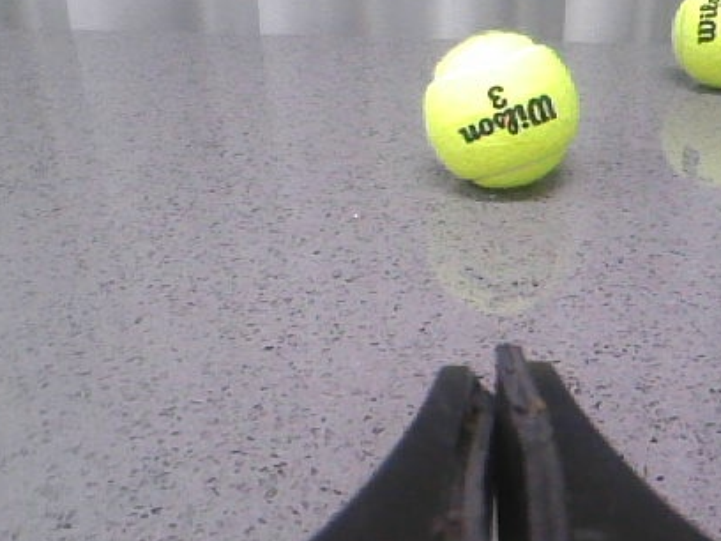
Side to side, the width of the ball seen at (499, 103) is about 0.064 meters.
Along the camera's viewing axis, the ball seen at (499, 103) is 0.356 meters out.
